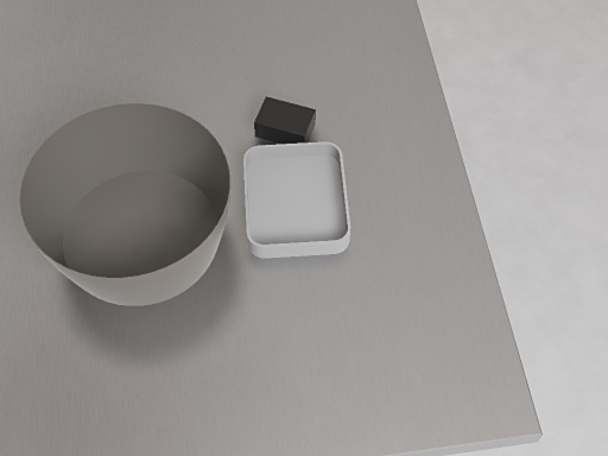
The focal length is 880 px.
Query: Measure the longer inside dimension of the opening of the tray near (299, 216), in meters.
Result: 0.14
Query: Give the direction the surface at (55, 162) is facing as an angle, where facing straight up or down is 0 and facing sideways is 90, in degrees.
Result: 80
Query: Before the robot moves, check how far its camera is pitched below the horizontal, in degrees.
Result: 59
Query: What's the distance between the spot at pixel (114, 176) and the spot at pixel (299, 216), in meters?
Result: 0.24
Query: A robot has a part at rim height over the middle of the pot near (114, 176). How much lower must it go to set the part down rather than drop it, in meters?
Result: 0.11
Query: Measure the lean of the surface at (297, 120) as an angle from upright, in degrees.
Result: 90
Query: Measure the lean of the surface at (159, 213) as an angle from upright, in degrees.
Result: 90
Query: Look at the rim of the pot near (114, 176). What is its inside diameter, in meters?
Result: 0.23
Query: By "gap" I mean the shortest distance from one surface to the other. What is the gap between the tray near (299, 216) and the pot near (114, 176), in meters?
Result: 0.03
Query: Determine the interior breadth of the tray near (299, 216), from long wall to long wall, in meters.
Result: 0.12
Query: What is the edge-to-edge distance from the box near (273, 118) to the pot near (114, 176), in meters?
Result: 0.10
